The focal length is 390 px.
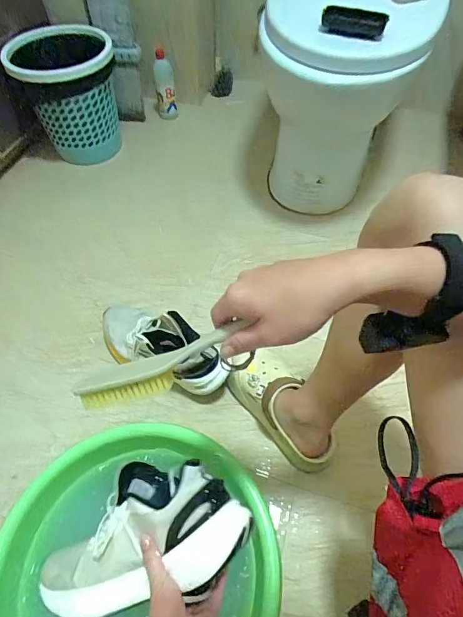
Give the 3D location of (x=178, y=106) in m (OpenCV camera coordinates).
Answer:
(-0.169, -0.638, 1.224)

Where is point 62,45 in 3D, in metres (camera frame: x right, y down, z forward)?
(-0.438, -0.682, 1.009)

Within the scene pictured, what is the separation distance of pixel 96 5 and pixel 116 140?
0.328m

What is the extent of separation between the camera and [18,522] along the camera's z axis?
0.528m

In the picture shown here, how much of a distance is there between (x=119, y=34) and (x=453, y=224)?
41.56 inches

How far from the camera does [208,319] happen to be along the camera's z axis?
32.95 inches

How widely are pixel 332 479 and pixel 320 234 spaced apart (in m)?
0.588

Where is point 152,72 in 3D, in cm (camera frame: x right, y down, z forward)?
(-22.6, -67.4, 111.1)

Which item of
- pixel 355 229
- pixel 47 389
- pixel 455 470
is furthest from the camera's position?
pixel 355 229

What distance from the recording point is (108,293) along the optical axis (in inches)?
34.34

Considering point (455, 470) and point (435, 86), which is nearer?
point (455, 470)

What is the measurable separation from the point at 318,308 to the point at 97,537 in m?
0.413

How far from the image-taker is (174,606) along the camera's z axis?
0.394m

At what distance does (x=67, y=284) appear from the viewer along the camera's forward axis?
34.54 inches

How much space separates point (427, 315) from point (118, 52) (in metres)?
1.119

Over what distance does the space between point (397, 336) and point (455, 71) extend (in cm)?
109.2

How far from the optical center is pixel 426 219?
1.204ft

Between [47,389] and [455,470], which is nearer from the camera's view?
[455,470]

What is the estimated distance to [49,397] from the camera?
734mm

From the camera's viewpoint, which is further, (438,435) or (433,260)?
(438,435)

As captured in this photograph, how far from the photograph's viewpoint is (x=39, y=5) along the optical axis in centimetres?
105.1

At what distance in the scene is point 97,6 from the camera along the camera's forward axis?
39.60 inches

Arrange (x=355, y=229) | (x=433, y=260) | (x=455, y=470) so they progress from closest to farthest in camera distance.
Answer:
1. (x=433, y=260)
2. (x=455, y=470)
3. (x=355, y=229)
